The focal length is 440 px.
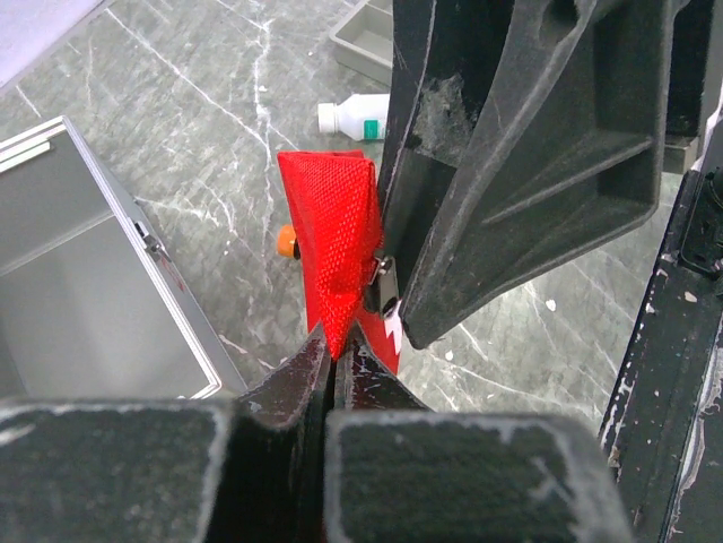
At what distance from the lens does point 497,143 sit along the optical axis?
0.10 metres

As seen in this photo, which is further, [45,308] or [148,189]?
[148,189]

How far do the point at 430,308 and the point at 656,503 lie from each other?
0.35 m

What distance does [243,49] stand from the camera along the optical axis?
0.53 metres

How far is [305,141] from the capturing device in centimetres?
47.3

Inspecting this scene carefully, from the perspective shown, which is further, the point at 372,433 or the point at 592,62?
the point at 592,62

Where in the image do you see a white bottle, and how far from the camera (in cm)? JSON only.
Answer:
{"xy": [356, 113], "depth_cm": 43.9}

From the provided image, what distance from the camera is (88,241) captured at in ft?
1.37

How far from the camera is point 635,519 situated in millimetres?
330

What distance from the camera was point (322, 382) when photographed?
91 mm

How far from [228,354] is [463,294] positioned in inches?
12.21

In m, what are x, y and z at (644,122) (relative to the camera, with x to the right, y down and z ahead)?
(0.070, -0.037, 0.108)

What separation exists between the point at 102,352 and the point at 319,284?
344mm

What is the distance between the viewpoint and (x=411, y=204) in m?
0.13

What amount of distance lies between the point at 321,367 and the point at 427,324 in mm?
30

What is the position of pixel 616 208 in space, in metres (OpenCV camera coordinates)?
(0.072, -0.019, 0.124)

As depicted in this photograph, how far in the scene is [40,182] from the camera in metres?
0.36

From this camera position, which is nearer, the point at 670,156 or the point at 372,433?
the point at 372,433
